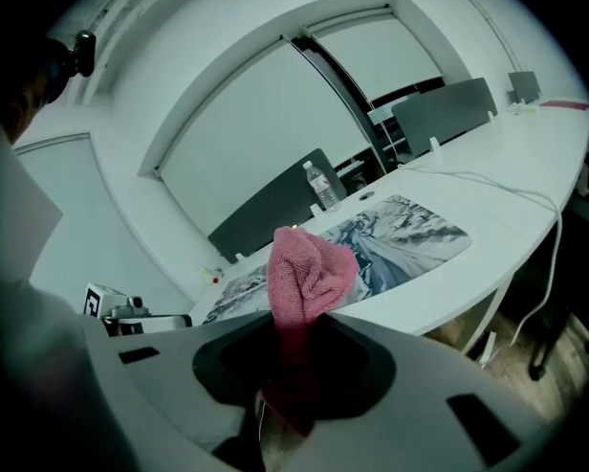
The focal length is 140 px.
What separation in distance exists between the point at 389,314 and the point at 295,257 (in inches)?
6.44

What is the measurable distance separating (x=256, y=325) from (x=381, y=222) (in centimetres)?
35.3

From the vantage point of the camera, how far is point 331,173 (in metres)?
0.573

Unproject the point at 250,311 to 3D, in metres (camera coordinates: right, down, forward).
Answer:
(-0.118, 0.203, 0.357)

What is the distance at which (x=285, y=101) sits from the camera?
2.035 ft

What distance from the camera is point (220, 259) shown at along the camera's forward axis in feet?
3.617

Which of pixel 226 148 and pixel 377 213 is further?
pixel 226 148

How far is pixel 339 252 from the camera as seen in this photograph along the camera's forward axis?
0.102 meters

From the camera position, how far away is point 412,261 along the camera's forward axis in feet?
0.621

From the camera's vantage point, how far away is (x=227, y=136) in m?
0.727

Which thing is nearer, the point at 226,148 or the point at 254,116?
the point at 254,116

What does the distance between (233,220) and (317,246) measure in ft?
2.383

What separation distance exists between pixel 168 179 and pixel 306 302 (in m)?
1.340

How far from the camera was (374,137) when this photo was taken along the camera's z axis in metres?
0.669

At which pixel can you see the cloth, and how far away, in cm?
[308,271], 9.3 cm

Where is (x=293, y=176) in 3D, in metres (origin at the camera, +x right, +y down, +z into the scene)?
(-0.007, -0.259, 0.605)

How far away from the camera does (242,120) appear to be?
68.1cm

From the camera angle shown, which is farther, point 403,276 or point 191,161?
point 191,161
